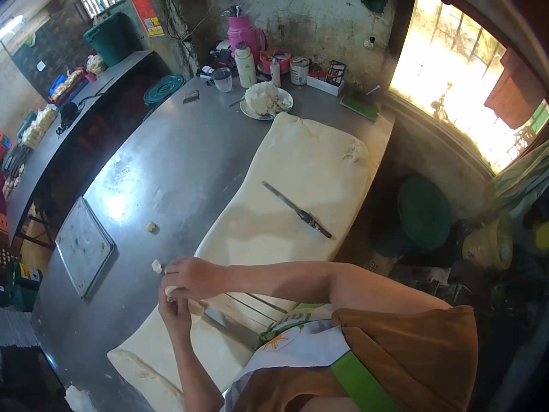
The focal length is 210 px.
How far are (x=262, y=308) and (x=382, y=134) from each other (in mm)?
903

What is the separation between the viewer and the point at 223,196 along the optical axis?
0.753 meters

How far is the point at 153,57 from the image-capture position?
1447mm

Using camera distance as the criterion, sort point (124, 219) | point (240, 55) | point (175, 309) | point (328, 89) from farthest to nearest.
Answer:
1. point (328, 89)
2. point (240, 55)
3. point (124, 219)
4. point (175, 309)

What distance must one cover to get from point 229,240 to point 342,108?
0.807 m

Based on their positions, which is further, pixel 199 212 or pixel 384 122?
pixel 384 122

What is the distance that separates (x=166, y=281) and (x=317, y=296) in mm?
296

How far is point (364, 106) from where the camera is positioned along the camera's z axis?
2.955 feet

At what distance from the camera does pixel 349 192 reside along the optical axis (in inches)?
29.26

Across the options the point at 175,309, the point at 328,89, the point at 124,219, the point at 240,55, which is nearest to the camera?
the point at 175,309

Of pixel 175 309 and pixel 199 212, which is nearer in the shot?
pixel 175 309

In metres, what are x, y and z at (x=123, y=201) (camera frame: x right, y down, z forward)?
(-0.674, -0.022, 0.770)

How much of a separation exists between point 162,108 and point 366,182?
1110 millimetres

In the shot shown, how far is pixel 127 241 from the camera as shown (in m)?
0.690

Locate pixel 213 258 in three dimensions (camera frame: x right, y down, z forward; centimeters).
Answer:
(-18.9, 16.8, 63.3)

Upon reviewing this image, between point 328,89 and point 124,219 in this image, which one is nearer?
point 124,219

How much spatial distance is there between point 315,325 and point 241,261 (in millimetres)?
350

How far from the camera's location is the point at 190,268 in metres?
0.371

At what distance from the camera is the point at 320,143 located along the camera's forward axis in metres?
0.799

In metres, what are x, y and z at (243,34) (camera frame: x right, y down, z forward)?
(-0.124, -0.830, 0.763)

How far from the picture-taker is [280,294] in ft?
1.222

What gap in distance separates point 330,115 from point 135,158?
0.975 m

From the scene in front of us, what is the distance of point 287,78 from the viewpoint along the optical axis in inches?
39.69
